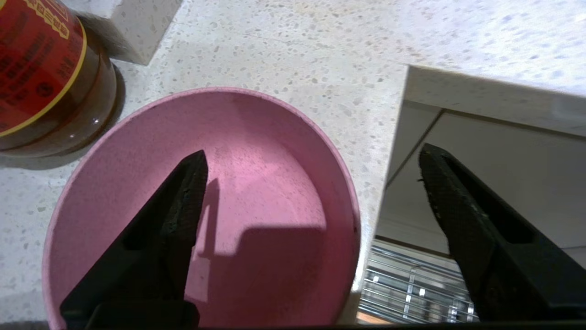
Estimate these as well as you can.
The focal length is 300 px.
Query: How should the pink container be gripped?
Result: Gently, by its rim
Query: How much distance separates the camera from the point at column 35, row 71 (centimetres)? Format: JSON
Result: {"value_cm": 14.6}
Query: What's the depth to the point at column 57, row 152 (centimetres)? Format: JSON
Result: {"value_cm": 18.1}
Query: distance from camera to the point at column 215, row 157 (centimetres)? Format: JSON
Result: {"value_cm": 18.1}
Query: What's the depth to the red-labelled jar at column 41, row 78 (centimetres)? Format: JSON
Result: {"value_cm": 14.9}
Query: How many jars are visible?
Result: One
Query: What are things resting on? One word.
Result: Counter
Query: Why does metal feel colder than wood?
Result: Metal conducts heat away from your skin faster than wood does.
